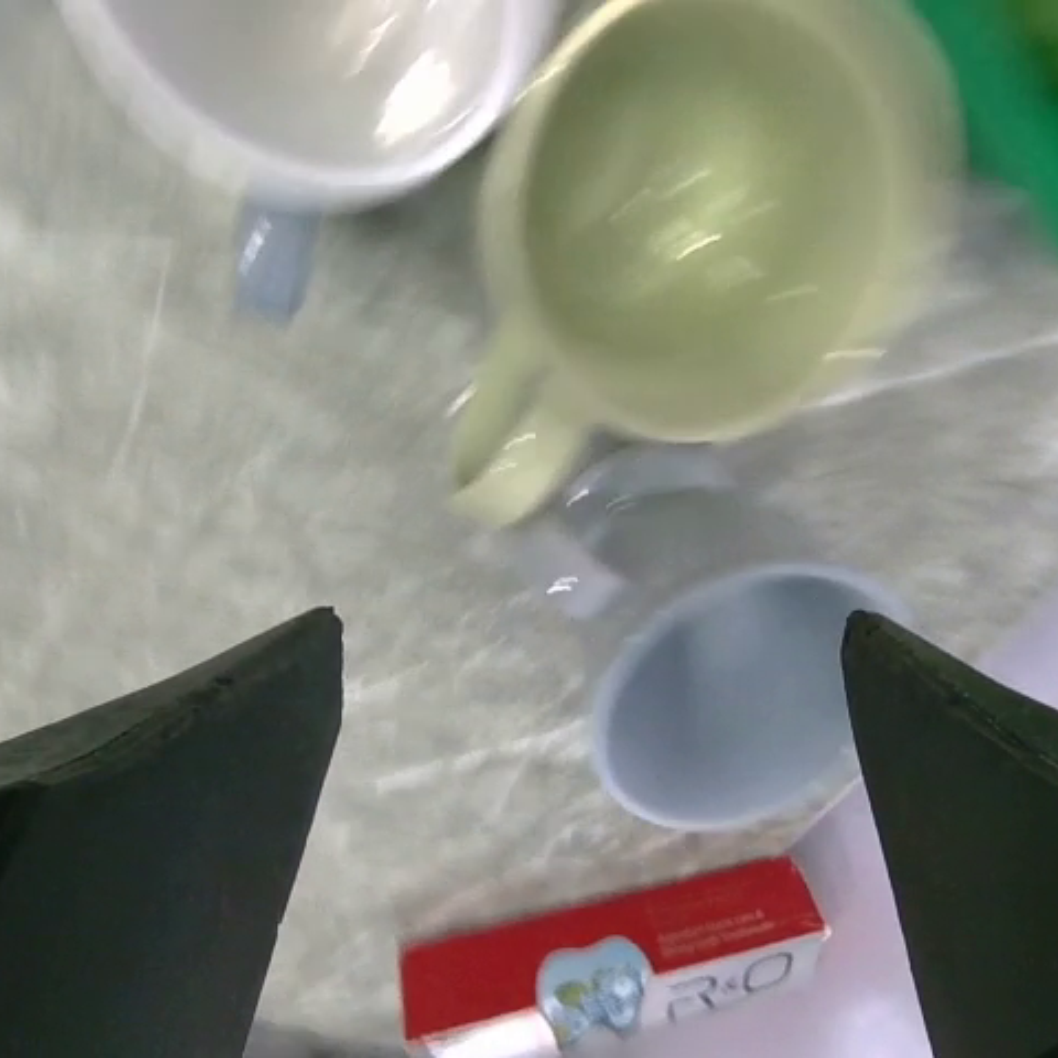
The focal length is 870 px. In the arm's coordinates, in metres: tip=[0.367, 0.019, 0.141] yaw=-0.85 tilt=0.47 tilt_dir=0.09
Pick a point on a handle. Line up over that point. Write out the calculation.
Handle: pixel (276, 236)
Spot straight below the gripper: (535, 504)
Offset right in the image ≈ -0.043 m
Offset up in the image ≈ 0.058 m
Image right, in the arm's axes = (cos(yaw), sin(yaw)) = (cos(-0.85), sin(-0.85)) = (0.660, -0.751)
Image up, in the arm's axes = (-sin(yaw), cos(yaw)) = (0.751, 0.660)
Move = offset right × image right + offset up × image up = -0.043 × (0.660, -0.751) + 0.058 × (0.751, 0.660) = (0.015, 0.071) m
Target = tip + move = (0.367, 0.019) + (0.015, 0.071) = (0.382, 0.090) m
Distance to move = √(0.015² + 0.071²) = 0.073 m
Already lined up (within 0.02 m)? 0.073 ≥ 0.02, so no
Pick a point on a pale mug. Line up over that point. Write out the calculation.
Pale mug: pixel (741, 292)
Spot straight below the gripper: (535, 504)
Offset right in the image ≈ 0.056 m
Offset up in the image ≈ 0.038 m
Image right, in the arm's axes = (cos(yaw), sin(yaw)) = (cos(-0.85), sin(-0.85)) = (0.660, -0.751)
Image up, in the arm's axes = (-sin(yaw), cos(yaw)) = (0.751, 0.660)
Move = offset right × image right + offset up × image up = 0.056 × (0.660, -0.751) + 0.038 × (0.751, 0.660) = (0.065, -0.017) m
Target = tip + move = (0.367, 0.019) + (0.065, -0.017) = (0.432, 0.002) m
Distance to move = √(0.065² + (-0.017)²) = 0.067 m
Already lined up (within 0.02 m)? 0.067 ≥ 0.02, so no
